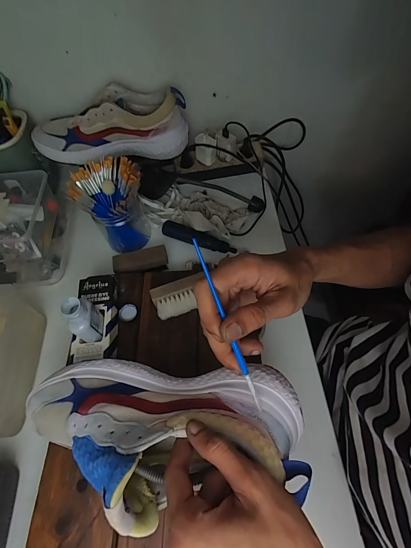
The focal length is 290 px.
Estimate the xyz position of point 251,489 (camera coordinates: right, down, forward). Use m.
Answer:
(0.030, 0.143, 0.189)

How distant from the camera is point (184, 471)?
0.21m

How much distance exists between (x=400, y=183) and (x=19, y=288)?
42.95 inches

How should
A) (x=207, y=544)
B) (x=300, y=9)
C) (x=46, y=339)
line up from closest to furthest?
(x=207, y=544)
(x=300, y=9)
(x=46, y=339)

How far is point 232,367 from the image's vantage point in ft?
0.80

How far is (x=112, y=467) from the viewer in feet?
0.70

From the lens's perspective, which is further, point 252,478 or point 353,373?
point 353,373

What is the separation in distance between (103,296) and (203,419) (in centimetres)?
25.5

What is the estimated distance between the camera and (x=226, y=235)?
1.760 ft

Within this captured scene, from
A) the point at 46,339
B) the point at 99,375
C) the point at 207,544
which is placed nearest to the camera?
the point at 207,544

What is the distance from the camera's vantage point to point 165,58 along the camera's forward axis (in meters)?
0.65

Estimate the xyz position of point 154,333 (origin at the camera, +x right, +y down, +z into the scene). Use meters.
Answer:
(-0.077, 0.090, 0.429)

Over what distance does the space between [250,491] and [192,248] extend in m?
0.42

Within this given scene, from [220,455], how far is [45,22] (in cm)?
70.4

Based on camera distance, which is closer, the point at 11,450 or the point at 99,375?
the point at 99,375

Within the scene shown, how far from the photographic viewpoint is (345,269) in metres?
0.33

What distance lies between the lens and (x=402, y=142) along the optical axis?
80.9 centimetres

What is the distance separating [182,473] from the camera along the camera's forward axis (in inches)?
8.23

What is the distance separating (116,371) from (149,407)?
0.221ft

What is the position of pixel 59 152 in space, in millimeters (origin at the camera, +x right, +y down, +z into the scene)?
(-283, -236, 556)

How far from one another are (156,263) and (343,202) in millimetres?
755

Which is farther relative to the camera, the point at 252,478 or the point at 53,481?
the point at 53,481

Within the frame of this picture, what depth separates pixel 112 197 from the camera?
50.5cm
